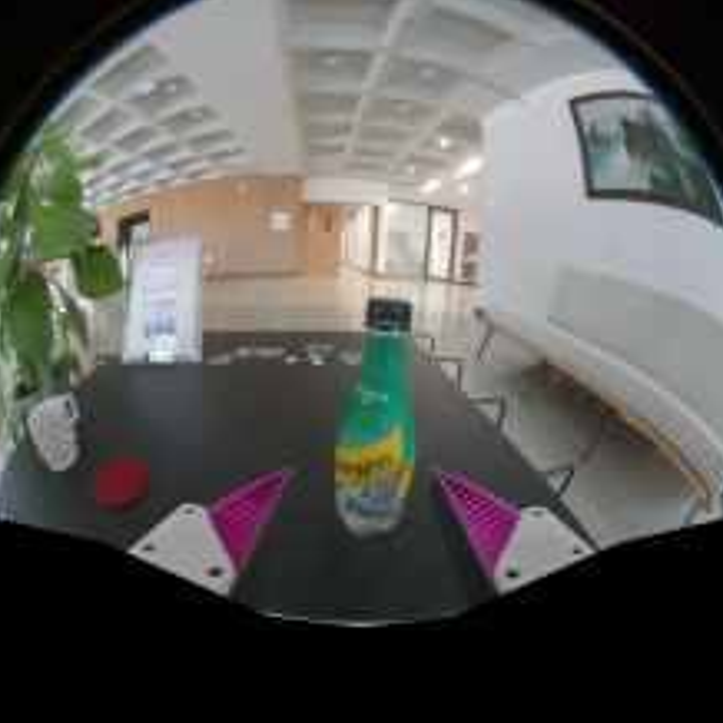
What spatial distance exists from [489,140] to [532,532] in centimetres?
427.0

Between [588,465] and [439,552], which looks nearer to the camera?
[439,552]

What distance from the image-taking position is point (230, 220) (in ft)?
19.58

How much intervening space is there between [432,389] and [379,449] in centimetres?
38.3

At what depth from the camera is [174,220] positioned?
5581mm

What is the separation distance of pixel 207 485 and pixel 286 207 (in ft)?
23.71

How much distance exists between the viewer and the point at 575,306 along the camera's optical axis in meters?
1.66

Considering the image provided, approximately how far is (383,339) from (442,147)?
20.024ft

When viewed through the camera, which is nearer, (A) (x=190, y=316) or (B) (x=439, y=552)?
(B) (x=439, y=552)

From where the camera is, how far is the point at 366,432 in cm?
19.9

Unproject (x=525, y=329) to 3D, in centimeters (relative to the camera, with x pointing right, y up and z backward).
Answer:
(95.5, 18.6, -149.1)

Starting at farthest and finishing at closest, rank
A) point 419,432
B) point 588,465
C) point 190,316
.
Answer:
point 588,465 → point 190,316 → point 419,432

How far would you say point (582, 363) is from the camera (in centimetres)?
100.1

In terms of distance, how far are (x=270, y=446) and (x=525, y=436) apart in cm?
110.8

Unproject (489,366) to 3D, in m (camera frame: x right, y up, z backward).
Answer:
(0.883, -0.033, -1.874)

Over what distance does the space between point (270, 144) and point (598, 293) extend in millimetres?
5349

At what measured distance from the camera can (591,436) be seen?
103.3 centimetres

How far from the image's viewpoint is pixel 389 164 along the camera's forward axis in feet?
17.65

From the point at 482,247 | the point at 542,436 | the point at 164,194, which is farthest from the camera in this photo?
the point at 164,194

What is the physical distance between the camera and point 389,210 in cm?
635.0

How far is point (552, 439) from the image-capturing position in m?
1.04

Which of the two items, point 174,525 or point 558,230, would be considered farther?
point 558,230

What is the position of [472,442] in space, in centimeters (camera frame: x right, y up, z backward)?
(16.4, -11.9, -39.4)
